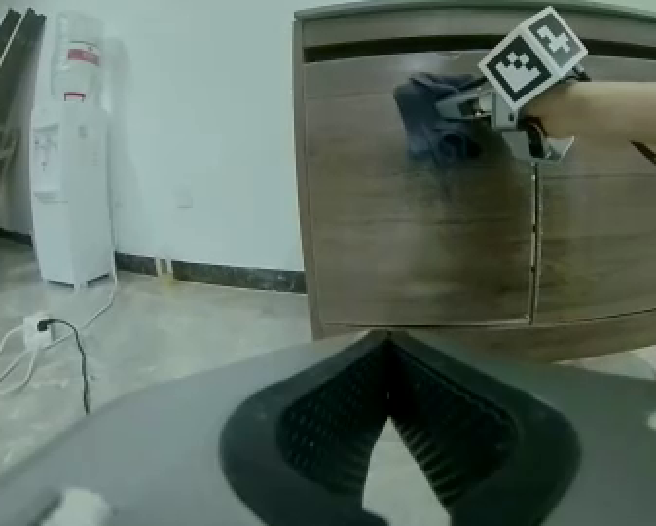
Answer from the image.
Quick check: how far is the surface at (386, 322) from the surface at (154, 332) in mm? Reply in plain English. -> distance from the surface at (386, 322) to the surface at (154, 332) is roughly 778 mm
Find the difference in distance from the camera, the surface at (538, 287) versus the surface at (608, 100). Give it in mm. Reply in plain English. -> The surface at (538, 287) is farther from the camera than the surface at (608, 100) by 228 mm.
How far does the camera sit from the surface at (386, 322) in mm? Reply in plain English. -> The camera sees the surface at (386, 322) at a depth of 500 mm.
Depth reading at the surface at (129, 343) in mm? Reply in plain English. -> By my estimate, the surface at (129, 343) is 839 mm from the camera.
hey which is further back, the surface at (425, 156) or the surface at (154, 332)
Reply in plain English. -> Ranking the surface at (425, 156) and the surface at (154, 332) by depth, the farther comes out as the surface at (154, 332).
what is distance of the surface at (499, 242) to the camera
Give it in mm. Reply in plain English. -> The distance from the camera to the surface at (499, 242) is 405 mm.
